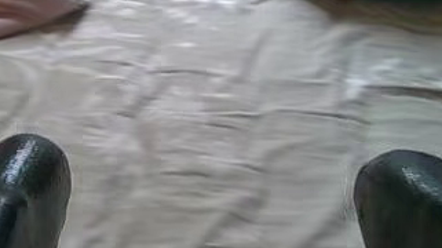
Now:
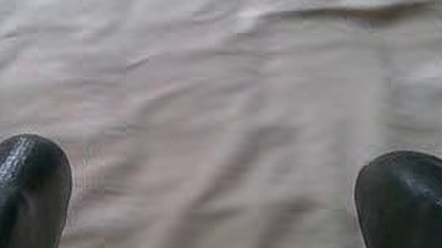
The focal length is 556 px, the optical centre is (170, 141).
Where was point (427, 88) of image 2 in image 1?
out of view
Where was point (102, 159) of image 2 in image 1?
[235, 191]
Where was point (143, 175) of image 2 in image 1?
[268, 210]
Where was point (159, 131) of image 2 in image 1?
[279, 175]
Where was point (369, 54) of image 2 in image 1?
out of view
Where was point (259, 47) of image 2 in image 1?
[364, 115]
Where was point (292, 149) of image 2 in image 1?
hidden
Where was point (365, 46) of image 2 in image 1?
out of view
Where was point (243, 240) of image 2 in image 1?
out of view
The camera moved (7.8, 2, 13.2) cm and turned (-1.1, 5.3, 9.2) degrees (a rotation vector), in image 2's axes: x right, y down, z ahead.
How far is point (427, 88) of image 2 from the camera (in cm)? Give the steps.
In image 1: out of view, so can't triangulate
Estimated depth ≈ 54.3 cm
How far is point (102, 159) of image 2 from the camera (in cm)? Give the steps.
In image 1: (235, 191)
Lens distortion: small
Corrected for the turn = (235, 191) rotated by (1.1, -5.3, -9.2) degrees = (190, 173)
Shift in x = 190 - 102 = 88 px
Pixels from centre = 190 - 170 = 20 px
Depth = (focal length × move right - pixels from centre × move ahead) / shift = (556 × 7.8 - 20 × 13.2) / 88 = (4336.8 - 264) / 88 = 4072.8 / 88 = 46.3 cm
